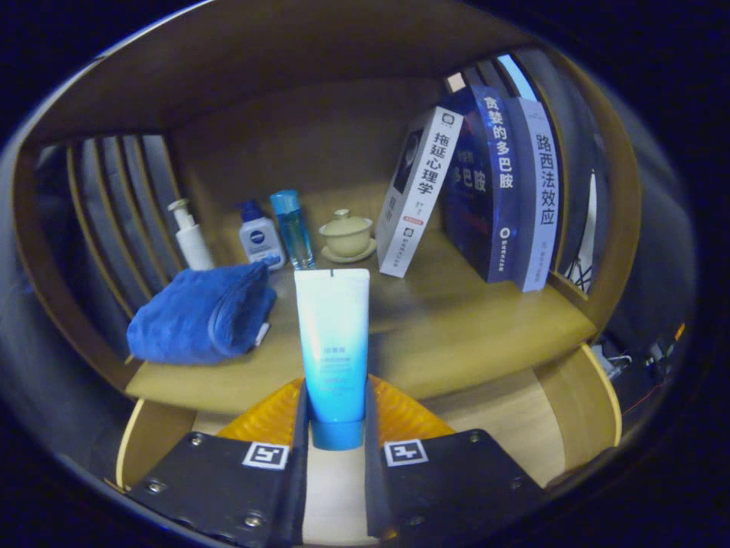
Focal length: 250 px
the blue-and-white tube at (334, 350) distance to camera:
4.6 inches.
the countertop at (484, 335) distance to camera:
8.0 inches.
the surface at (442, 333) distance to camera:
8.5 inches.
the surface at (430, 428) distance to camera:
3.2 inches.
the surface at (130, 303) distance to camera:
8.8 inches.
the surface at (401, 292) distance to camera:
11.2 inches.
